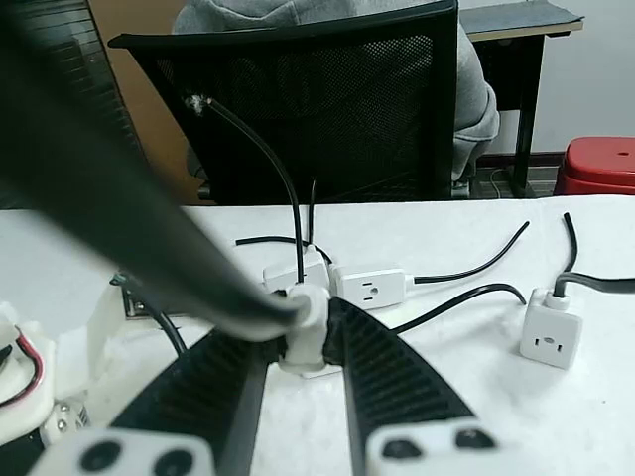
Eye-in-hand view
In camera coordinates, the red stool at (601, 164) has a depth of 1047 mm.
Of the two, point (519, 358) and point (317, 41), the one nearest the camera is point (519, 358).
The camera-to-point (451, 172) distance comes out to 685 mm.
